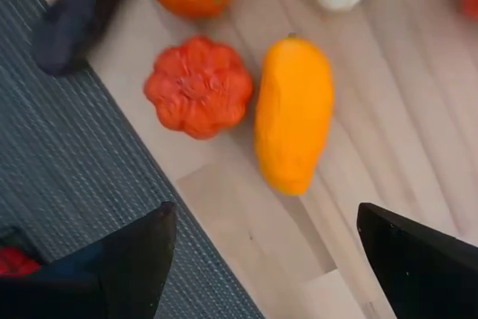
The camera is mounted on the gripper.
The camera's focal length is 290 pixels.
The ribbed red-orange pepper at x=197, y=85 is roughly 7.1 cm across.
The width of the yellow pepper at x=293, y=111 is 5.6 cm.
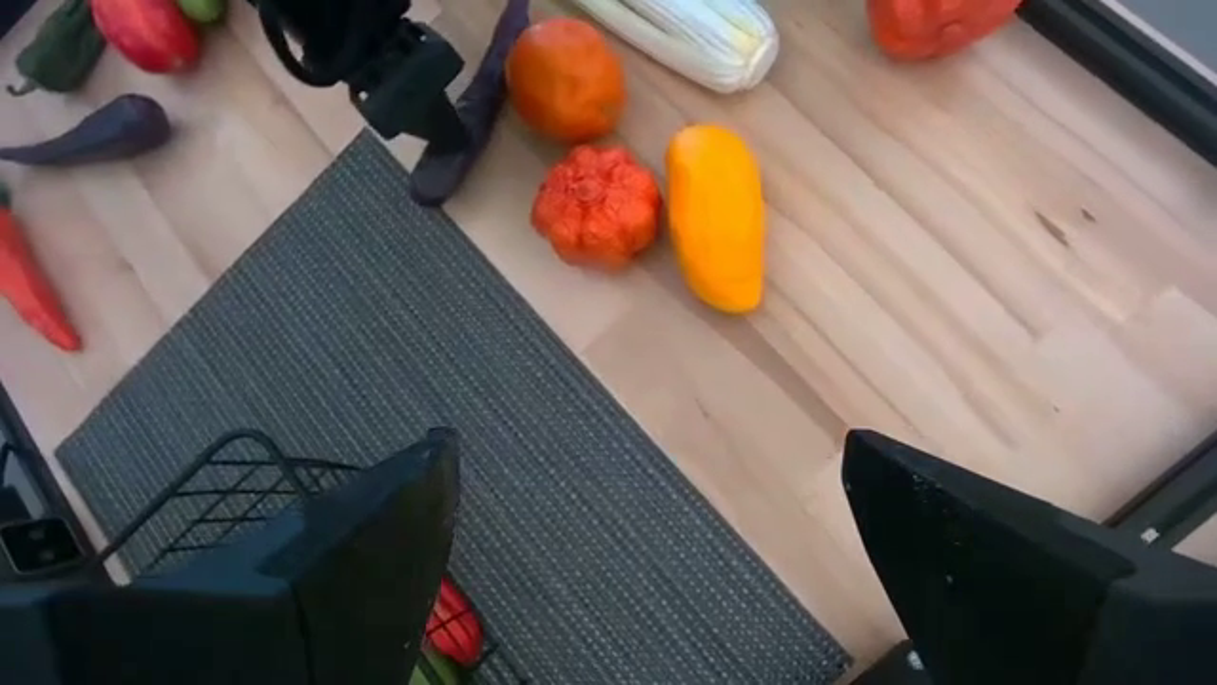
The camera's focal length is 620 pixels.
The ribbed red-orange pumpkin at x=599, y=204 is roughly 7.4 cm across.
